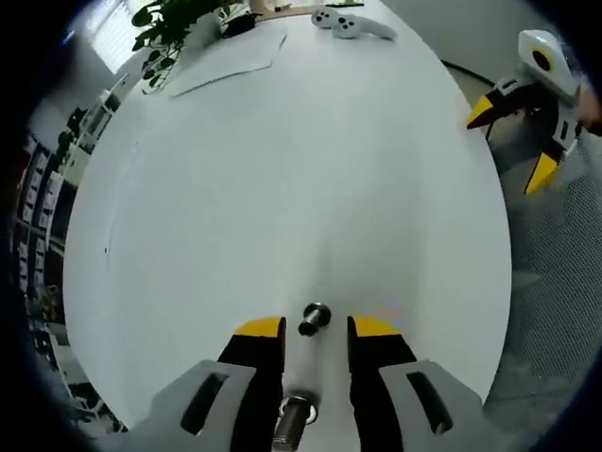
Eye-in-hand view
What's the camera's distance to pixel (x=447, y=97) in cm? Round it. 19 centimeters
Pixel (x=384, y=287) is how far from the camera in cm? Round it. 15 centimeters
I want to know how far pixel (x=447, y=97) is from pixel (x=384, y=287). Answer in cm. Round it. 28 centimeters
Camera distance of pixel (x=259, y=308) in cm? Round it. 16 centimeters
Of pixel (x=273, y=124) and pixel (x=258, y=70), which one is farther from the camera? Pixel (x=258, y=70)
